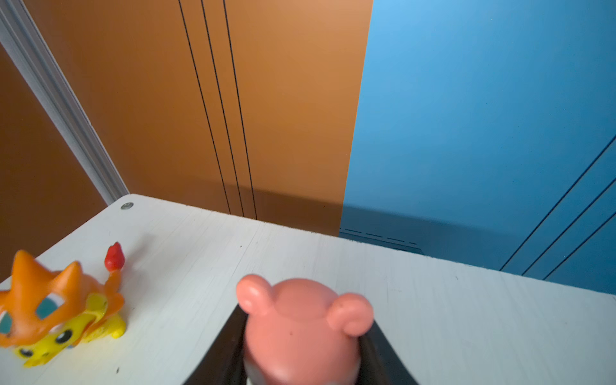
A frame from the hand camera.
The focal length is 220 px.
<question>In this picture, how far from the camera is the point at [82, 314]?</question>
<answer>11.5 cm</answer>
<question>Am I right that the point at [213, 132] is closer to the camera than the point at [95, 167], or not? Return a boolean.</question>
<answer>true</answer>
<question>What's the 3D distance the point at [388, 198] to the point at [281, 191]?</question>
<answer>21.3 cm</answer>
